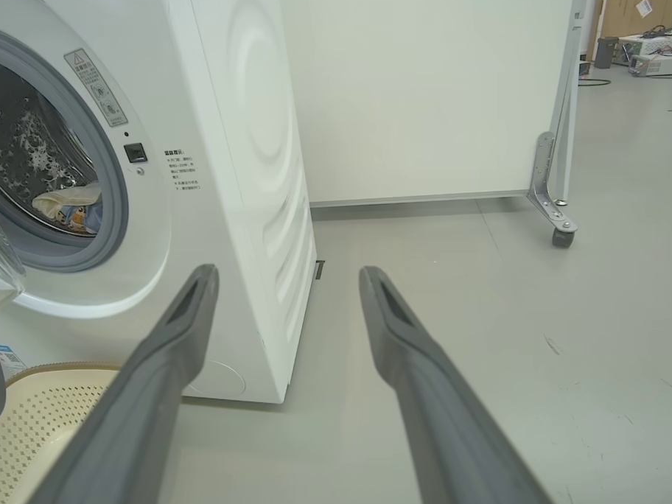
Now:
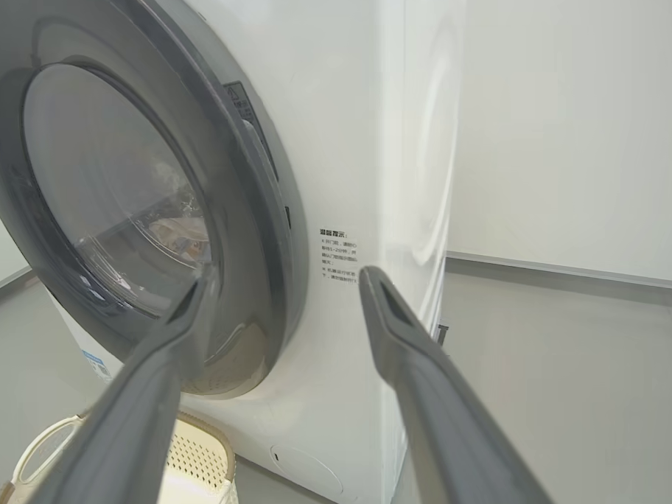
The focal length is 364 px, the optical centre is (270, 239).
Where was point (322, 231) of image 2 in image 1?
[166, 153]
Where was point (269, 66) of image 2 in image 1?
[97, 31]
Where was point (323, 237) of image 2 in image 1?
[167, 157]
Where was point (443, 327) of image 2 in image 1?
[320, 261]
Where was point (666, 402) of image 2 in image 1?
[480, 276]
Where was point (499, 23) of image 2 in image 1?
[313, 5]
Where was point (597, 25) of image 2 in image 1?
[383, 0]
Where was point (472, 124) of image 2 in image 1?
[311, 90]
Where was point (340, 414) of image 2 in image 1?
[222, 311]
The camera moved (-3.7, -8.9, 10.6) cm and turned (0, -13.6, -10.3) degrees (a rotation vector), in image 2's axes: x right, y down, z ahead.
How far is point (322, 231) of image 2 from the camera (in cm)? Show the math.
Match in image 1: (166, 153)
Lens distortion: small
Corrected for the turn = (166, 153) rotated by (0, 13.6, 10.3) degrees = (271, 147)
Parallax in y = 147 − 231 = -84 px
Pixels from centre = 147 − 239 = -92 px
Depth = (focal length × move down − pixels from centre × move ahead) / parallax = (364 × (-8.9) − (-92) × 10.6) / (-84) = (-3239.6 − (-975.2)) / (-84) = -2264.4 / (-84) = 27.0 cm
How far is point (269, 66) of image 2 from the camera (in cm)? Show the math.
Match in image 1: (97, 31)
Lens distortion: small
Corrected for the turn = (97, 31) rotated by (0, 13.6, 10.3) degrees = (229, 27)
Parallax in x = 229 − 269 = -40 px
Pixels from centre = 229 − 270 = -41 px
Depth = (focal length × move right − pixels from centre × move ahead) / parallax = (364 × (-3.7) − (-41) × 10.6) / (-40) = (-1346.8 − (-434.6)) / (-40) = -912.2 / (-40) = 22.8 cm
